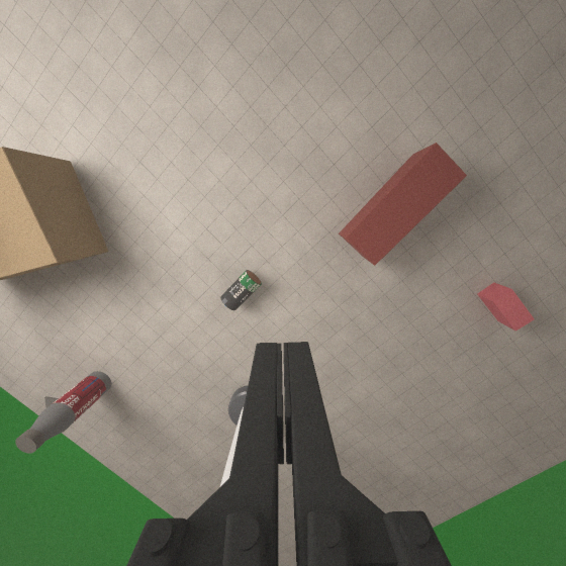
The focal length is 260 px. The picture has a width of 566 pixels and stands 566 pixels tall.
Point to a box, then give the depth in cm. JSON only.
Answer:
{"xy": [42, 214], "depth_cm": 33.1}

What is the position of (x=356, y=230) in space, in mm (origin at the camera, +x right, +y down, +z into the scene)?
(93, -66, 330)

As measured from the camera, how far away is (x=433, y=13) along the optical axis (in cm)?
31.7

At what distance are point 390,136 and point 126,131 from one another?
37.5 centimetres

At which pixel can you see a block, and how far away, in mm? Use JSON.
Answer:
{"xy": [402, 202], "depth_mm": 317}

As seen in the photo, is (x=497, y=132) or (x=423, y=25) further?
(x=497, y=132)

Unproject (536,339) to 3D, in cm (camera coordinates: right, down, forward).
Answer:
(41.1, 9.1, 42.0)

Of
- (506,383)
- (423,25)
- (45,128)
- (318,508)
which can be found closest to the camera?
(318,508)

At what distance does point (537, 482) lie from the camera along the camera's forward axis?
147.8 centimetres

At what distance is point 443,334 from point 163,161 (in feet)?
1.696

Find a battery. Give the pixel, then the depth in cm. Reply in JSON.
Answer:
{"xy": [241, 290], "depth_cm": 39.5}

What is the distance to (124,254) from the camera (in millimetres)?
426

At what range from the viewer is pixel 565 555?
161.4 cm

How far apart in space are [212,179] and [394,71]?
28.1 cm

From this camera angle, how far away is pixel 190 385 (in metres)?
0.488

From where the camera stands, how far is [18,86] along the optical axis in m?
0.369

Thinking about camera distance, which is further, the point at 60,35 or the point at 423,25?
the point at 60,35

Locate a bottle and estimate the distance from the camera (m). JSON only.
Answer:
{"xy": [64, 411], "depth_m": 0.403}

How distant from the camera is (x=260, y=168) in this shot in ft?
1.238

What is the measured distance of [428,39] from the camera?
0.325 meters

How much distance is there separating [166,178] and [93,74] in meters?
0.161
